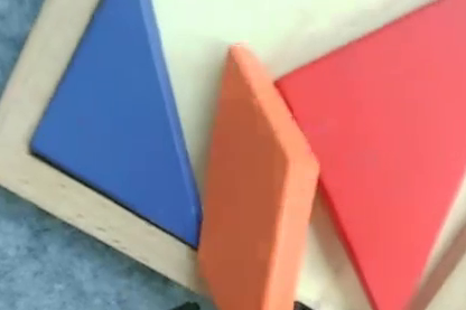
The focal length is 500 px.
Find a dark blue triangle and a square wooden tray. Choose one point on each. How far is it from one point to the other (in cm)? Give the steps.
Dark blue triangle: at (115, 118), depth ≈ 11.1 cm
Square wooden tray: at (89, 225), depth ≈ 11.8 cm
Offset in the image plane ≈ 2.5 cm
Depth offset = 11.8 − 11.1 = 0.7 cm
Distance = √(offset in the image plane² + depth offset²) = √(2.5² + 0.7²) = 2.6 cm
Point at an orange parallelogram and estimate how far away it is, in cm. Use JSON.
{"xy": [255, 236], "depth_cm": 9.9}
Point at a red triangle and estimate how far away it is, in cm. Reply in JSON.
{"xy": [412, 146], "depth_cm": 11.3}
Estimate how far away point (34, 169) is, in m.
0.12
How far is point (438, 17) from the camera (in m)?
0.11
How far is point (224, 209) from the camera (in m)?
0.11
